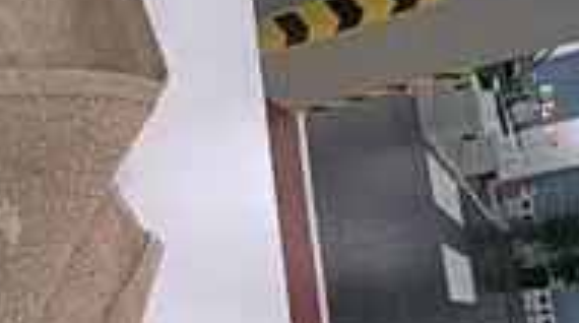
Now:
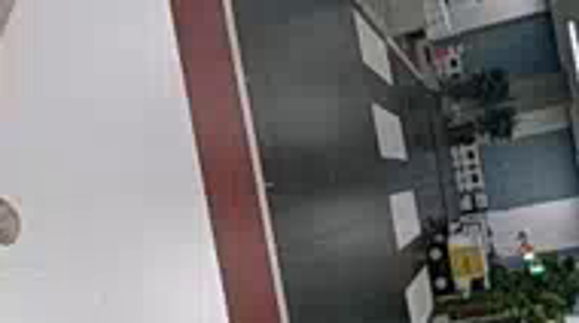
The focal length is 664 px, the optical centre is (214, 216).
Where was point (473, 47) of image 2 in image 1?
[547, 190]
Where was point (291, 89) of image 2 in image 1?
[361, 230]
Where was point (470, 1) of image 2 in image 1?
[544, 145]
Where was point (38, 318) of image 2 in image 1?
out of view
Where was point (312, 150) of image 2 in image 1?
[380, 292]
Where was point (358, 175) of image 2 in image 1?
[425, 317]
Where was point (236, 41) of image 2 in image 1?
[310, 182]
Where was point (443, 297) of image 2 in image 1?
out of view
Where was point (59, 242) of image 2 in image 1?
out of view
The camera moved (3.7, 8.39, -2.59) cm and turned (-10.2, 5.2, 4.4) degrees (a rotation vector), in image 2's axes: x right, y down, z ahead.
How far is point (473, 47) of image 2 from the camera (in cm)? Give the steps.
In image 1: (547, 190)
Lens distortion: small
Corrected for the turn = (547, 190) rotated by (10.2, -5.2, -4.4) degrees = (475, 50)
Shift in y = 50 - 47 = 3 px, too small to triangulate
Estimated depth ≈ 1382.4 cm
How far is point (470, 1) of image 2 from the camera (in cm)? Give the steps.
In image 1: (544, 145)
Lens distortion: small
Corrected for the turn = (544, 145) rotated by (10.2, -5.2, -4.4) degrees = (472, 4)
Shift in y = 4 - 1 = 3 px, too small to triangulate
Estimated depth ≈ 1365.2 cm
